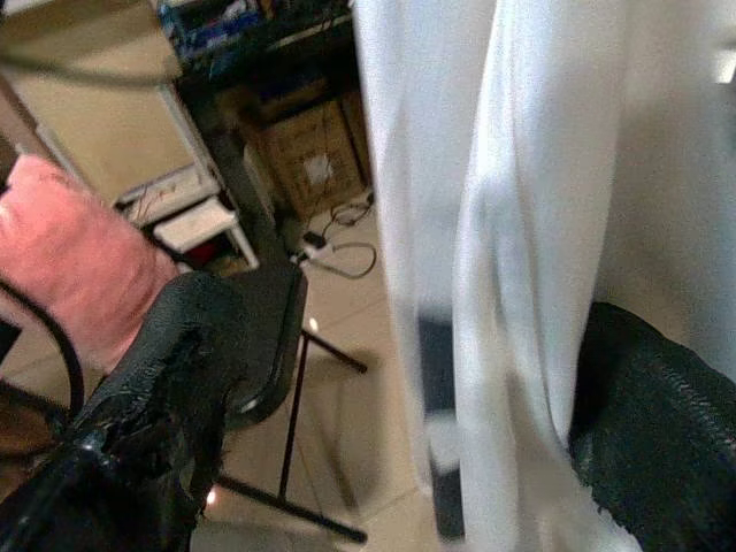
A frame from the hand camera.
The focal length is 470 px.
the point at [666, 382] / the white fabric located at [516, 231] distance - 2.9 cm.
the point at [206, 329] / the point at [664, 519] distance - 7.0 cm.
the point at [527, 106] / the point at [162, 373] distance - 6.2 cm.
